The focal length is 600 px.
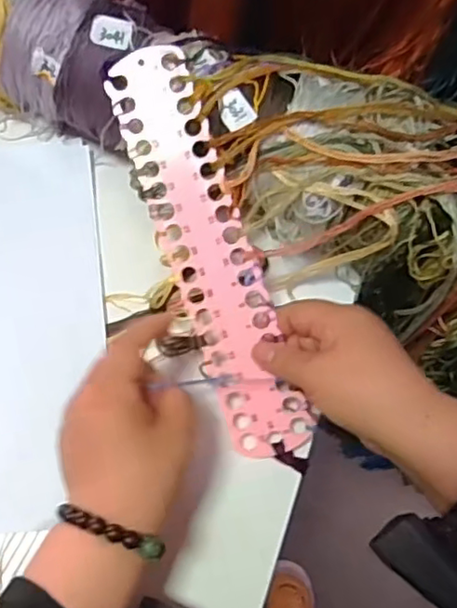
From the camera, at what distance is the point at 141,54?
41.9 centimetres

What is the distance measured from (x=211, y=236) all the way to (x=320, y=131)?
10.0 cm

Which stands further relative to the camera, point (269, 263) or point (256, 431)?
point (269, 263)

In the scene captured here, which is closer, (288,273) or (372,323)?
(372,323)

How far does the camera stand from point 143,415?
0.339 metres

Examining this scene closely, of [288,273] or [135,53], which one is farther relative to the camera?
[288,273]

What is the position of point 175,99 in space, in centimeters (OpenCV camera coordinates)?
(-3.9, -14.1, 42.2)

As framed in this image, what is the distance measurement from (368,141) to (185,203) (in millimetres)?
126

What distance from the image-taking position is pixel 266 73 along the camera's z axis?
1.398ft

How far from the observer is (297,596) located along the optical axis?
119.8 centimetres

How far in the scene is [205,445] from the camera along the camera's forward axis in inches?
16.90

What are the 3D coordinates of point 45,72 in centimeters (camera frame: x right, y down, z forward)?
(-13.8, -17.1, 43.9)

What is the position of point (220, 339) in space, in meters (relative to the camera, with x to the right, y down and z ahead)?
(-0.008, 0.026, 0.428)

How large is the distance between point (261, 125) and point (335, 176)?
6.2 cm

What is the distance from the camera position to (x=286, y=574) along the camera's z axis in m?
1.202

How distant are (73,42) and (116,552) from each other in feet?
1.142

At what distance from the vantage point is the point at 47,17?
0.431 m

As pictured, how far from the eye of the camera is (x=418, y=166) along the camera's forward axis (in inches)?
16.27

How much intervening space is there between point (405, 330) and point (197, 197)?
18.6 centimetres

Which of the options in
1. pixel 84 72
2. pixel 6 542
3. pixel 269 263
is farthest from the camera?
pixel 269 263

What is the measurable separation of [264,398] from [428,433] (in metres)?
0.118

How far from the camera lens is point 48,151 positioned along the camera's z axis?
0.496 m

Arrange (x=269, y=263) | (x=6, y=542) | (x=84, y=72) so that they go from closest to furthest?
(x=6, y=542) → (x=84, y=72) → (x=269, y=263)
